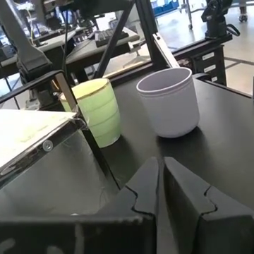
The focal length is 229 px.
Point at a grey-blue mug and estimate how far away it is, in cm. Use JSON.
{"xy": [170, 102], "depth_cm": 32.4}
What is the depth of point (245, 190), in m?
0.241
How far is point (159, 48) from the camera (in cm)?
69.3
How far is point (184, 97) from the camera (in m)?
0.329
